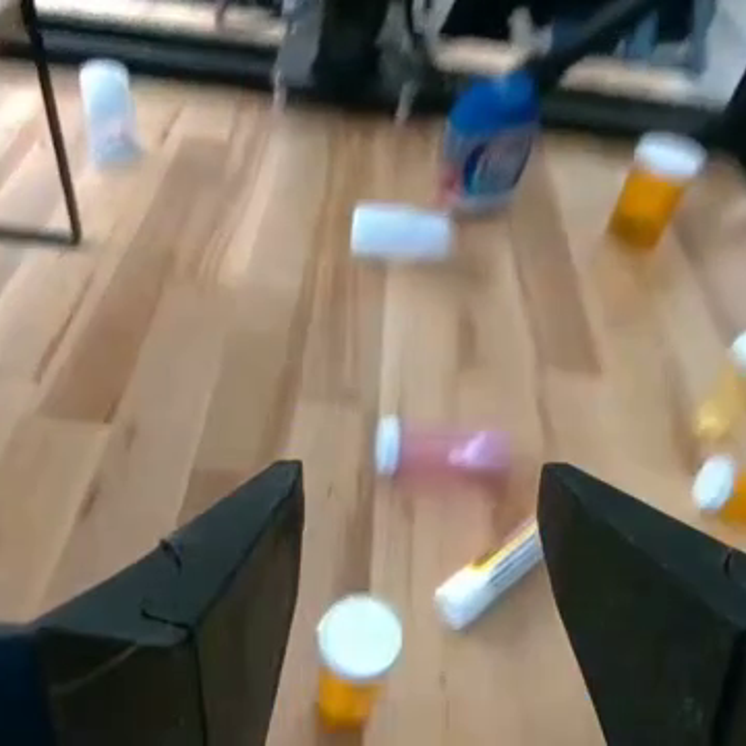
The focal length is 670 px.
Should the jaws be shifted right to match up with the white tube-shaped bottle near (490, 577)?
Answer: yes
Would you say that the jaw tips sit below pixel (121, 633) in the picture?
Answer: No.
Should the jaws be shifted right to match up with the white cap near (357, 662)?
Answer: no
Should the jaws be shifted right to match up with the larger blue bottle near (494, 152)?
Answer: yes
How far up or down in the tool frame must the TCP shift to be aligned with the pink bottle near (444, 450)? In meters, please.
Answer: Move the gripper 0.096 meters down.
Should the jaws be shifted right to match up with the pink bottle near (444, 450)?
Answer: yes
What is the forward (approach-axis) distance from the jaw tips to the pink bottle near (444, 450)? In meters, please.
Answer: 0.213 meters ahead.
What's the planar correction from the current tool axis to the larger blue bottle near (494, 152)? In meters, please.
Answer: Move 0.071 meters right and 0.045 meters up.
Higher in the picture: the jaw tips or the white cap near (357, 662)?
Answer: The jaw tips are higher in the picture.
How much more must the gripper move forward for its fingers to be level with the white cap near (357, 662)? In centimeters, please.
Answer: About 6.8 centimeters.
